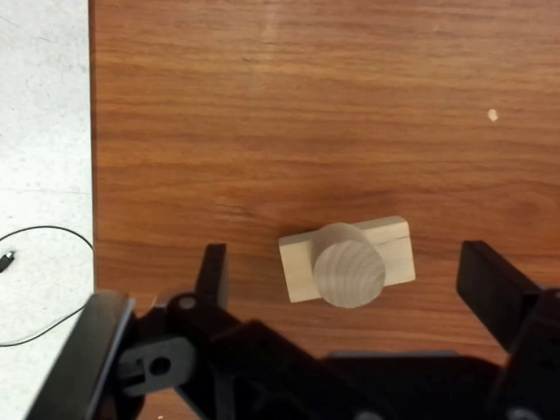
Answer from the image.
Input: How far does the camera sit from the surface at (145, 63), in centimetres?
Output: Around 21 cm.
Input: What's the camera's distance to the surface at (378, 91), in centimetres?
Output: 21 cm.
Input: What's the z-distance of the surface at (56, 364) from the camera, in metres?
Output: Roughly 0.09 m from the viewpoint.
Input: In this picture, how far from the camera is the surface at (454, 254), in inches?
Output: Looks like 9 in.
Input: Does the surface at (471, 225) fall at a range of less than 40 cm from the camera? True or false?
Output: True.
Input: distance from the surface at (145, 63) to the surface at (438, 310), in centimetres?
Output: They're about 20 cm apart.
